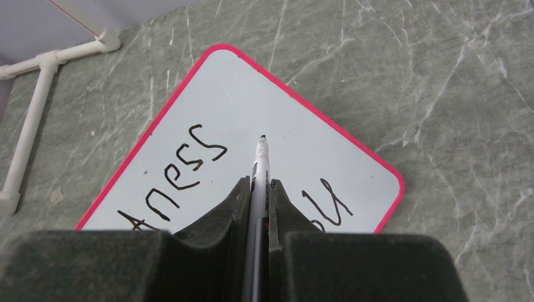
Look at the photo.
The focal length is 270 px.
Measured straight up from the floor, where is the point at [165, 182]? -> It's 153 mm up.
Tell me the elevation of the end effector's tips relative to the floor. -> The tips are 249 mm up.
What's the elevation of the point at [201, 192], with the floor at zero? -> Its height is 134 mm.
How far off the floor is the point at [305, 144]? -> It's 103 mm up.
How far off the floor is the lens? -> It's 387 mm up.
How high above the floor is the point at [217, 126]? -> It's 150 mm up.
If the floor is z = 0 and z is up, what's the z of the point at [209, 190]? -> It's 131 mm up.
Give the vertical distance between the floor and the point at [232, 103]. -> It's 152 mm up.
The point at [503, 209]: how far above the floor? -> It's 0 mm up.
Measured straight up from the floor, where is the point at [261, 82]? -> It's 147 mm up.
